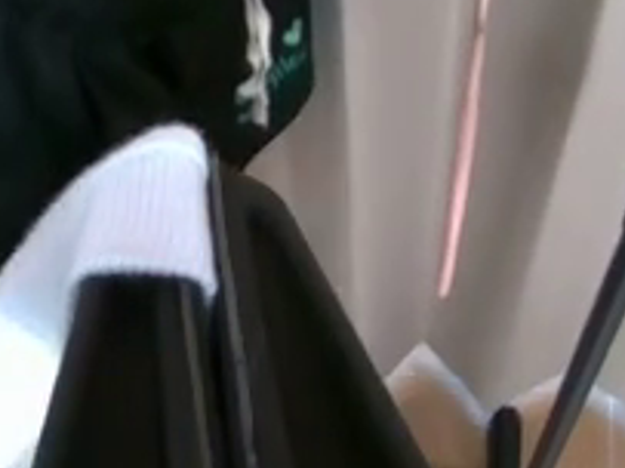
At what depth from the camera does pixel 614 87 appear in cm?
84.0

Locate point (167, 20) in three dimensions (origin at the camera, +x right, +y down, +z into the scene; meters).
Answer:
(-0.073, -0.106, 0.498)

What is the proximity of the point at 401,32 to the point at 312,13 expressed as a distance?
75 millimetres

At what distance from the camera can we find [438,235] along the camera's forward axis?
45.98 inches

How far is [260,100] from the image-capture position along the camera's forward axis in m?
0.675

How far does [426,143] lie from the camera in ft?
3.277

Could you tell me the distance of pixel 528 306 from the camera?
1.132m

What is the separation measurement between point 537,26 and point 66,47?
0.474 metres

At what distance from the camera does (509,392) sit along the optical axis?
133.6cm

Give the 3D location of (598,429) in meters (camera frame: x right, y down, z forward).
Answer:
(0.358, 0.253, 1.385)

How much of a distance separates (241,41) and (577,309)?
0.676m

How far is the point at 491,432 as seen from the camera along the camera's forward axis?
136.1 centimetres

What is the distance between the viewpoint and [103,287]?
0.105 m

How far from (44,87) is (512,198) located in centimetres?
62.7

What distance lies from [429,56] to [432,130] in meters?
0.109

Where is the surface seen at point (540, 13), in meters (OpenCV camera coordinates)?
(0.170, -0.169, 0.824)

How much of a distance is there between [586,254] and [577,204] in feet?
0.317

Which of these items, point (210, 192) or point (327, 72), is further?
point (327, 72)

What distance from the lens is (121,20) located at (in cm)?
47.2
